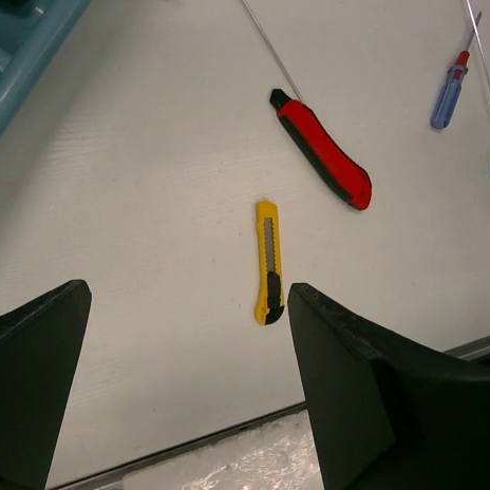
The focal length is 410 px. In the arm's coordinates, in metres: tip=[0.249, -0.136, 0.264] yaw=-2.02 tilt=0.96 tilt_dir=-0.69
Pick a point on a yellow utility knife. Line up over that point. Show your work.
Yellow utility knife: at (268, 261)
Going straight down, the gripper lands at: (111, 268)
Offset right in the picture ≈ 0.158 m
Offset up in the picture ≈ 0.008 m
Picture right, in the arm's axes = (cos(yaw), sin(yaw)) = (cos(-2.02), sin(-2.02)) = (-0.434, -0.901)
Picture up, in the arm's axes = (-sin(yaw), cos(yaw)) = (0.901, -0.434)
Move = offset right × picture right + offset up × picture up = 0.158 × (-0.434, -0.901) + 0.008 × (0.901, -0.434) = (-0.061, -0.146) m
New position = tip + move = (0.249, -0.136) + (-0.061, -0.146) = (0.188, -0.282) m
Length of the move = √((-0.061)² + (-0.146)²) = 0.158 m
Lined up before moving (within 0.02 m)? 0.158 ≥ 0.02, so no
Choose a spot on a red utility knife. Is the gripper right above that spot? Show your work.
Red utility knife: at (320, 149)
Going straight down, the gripper lands at: (111, 268)
Offset right in the picture ≈ 0.209 m
Offset up in the picture ≈ 0.124 m
Picture right, in the arm's axes = (cos(yaw), sin(yaw)) = (cos(-2.02), sin(-2.02)) = (-0.434, -0.901)
Picture up, in the arm's axes = (-sin(yaw), cos(yaw)) = (0.901, -0.434)
Move = offset right × picture right + offset up × picture up = 0.209 × (-0.434, -0.901) + 0.124 × (0.901, -0.434) = (0.021, -0.242) m
New position = tip + move = (0.249, -0.136) + (0.021, -0.242) = (0.270, -0.378) m
Length of the move = √(0.021² + (-0.242)²) = 0.243 m
Lined up (within 0.02 m)? 0.243 ≥ 0.02, so no
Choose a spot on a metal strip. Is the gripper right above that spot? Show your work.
Metal strip: at (218, 437)
Going straight down, the gripper lands at: (111, 268)
Offset right in the picture ≈ 0.108 m
Offset up in the picture ≈ -0.172 m
Picture right, in the arm's axes = (cos(yaw), sin(yaw)) = (cos(-2.02), sin(-2.02)) = (-0.434, -0.901)
Picture up, in the arm's axes = (-sin(yaw), cos(yaw)) = (0.901, -0.434)
Move = offset right × picture right + offset up × picture up = 0.108 × (-0.434, -0.901) + (-0.172) × (0.901, -0.434) = (-0.202, -0.023) m
New position = tip + move = (0.249, -0.136) + (-0.202, -0.023) = (0.047, -0.159) m
Length of the move = √((-0.202)² + (-0.023)²) = 0.203 m
Lined up (within 0.02 m)? 0.203 ≥ 0.02, so no
